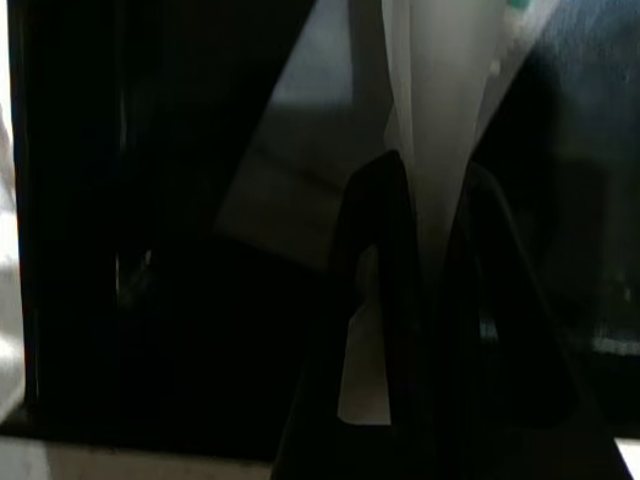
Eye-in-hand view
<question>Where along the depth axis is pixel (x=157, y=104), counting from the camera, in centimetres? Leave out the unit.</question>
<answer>15.7</answer>
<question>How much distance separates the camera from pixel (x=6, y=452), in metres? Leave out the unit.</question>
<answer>0.192</answer>
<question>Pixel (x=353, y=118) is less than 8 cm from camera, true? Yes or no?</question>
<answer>no</answer>
